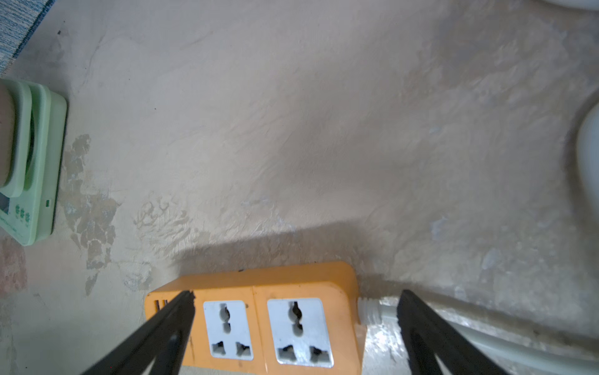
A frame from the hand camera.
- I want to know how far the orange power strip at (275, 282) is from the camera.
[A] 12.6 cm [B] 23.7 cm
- A
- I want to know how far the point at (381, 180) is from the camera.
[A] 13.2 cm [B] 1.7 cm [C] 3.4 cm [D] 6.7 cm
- A
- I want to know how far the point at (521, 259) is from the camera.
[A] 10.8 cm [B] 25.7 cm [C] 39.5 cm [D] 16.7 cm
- A
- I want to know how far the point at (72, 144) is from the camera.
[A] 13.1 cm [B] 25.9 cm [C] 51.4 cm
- B
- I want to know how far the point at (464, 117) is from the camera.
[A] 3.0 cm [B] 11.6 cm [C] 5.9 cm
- B
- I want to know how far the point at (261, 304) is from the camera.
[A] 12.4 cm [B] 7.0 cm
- A
